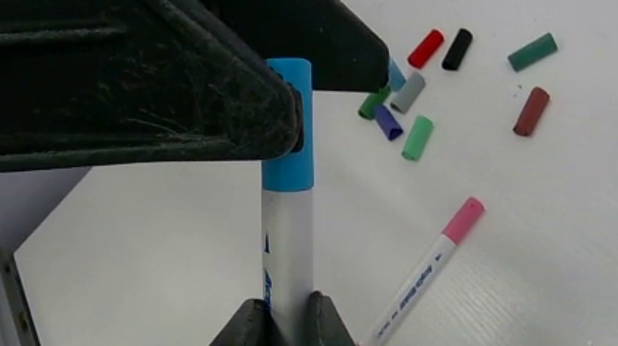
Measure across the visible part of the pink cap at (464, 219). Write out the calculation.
Real size: about 2.9 cm
Edges: (450, 238), (479, 201)
Size in pixels = sqrt((479 - 450)^2 + (238 - 201)^2) = 47 px
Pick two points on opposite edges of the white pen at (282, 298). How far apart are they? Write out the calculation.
Real size: about 1.0 cm
Edges: (264, 298), (307, 298)
Size in pixels = 307 - 264 = 43 px
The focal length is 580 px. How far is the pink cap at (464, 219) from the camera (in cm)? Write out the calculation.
Distance = focal length * real size / size in pixels = 580 * 2.9 / 47 = 35.8 cm
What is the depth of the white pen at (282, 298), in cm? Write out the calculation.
Distance = focal length * real size / size in pixels = 580 * 1.0 / 43 = 13.5 cm
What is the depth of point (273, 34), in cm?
17.0
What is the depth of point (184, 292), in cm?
46.4
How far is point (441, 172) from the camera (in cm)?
38.7
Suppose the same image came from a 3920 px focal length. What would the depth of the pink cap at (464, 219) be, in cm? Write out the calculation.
Distance = focal length * real size / size in pixels = 3920 * 2.9 / 47 = 241.9 cm
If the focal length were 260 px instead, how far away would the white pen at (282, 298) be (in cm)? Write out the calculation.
Distance = focal length * real size / size in pixels = 260 * 1.0 / 43 = 6.0 cm
